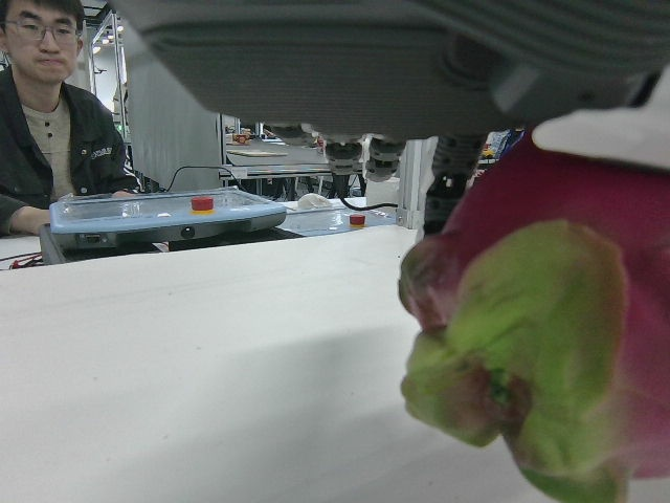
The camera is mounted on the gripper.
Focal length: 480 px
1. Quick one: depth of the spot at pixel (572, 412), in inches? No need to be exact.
~4in.
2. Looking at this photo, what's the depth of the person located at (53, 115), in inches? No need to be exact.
~47in.
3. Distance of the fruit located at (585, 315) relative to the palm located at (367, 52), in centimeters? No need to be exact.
~6cm.
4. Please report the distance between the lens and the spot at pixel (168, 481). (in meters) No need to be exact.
~0.19m.
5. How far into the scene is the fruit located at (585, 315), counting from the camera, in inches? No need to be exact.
~4in.
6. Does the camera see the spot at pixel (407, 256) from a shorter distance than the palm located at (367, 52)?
No.
